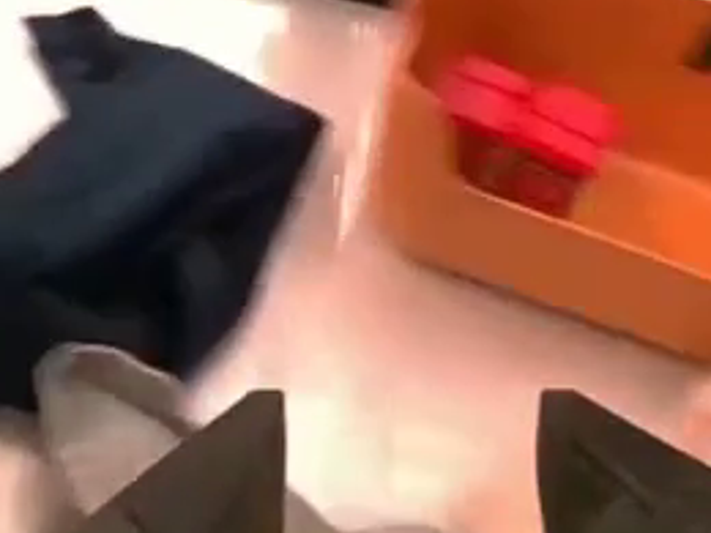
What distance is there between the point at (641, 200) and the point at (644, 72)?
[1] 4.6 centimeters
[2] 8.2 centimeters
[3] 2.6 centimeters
2
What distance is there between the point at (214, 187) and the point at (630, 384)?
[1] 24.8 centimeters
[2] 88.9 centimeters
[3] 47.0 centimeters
1
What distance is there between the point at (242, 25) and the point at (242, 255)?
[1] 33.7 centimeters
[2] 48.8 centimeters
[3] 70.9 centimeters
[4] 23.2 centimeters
4
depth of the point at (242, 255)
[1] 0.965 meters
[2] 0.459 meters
2
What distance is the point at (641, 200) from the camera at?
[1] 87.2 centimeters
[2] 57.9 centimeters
2
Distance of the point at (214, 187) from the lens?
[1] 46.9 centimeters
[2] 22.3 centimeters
1
